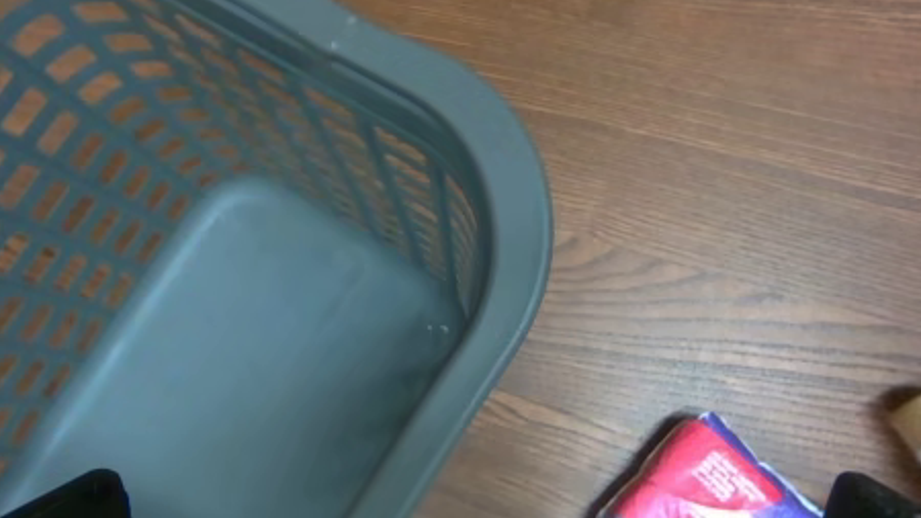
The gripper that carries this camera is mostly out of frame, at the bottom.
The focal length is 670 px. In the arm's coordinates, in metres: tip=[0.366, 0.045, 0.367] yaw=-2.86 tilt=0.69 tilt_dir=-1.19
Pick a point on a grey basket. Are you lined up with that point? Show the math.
Grey basket: pixel (217, 254)
Spot straight below the gripper: (504, 444)
Error right in the image ≈ -0.208 m
Error up in the image ≈ 0.132 m
Image right, in the arm's axes = (cos(yaw), sin(yaw)) = (cos(-2.86), sin(-2.86)) = (-0.961, -0.278)
Image up, in the arm's axes = (-sin(yaw), cos(yaw)) = (0.278, -0.961)
Move = error right × image right + error up × image up = -0.208 × (-0.961, -0.278) + 0.132 × (0.278, -0.961) = (0.237, -0.069) m
New position = tip + move = (0.366, 0.045) + (0.237, -0.069) = (0.603, -0.024) m
Distance to move = √(0.237² + (-0.069)²) = 0.247 m
Lined up (within 0.02 m)? 0.247 ≥ 0.02, so no
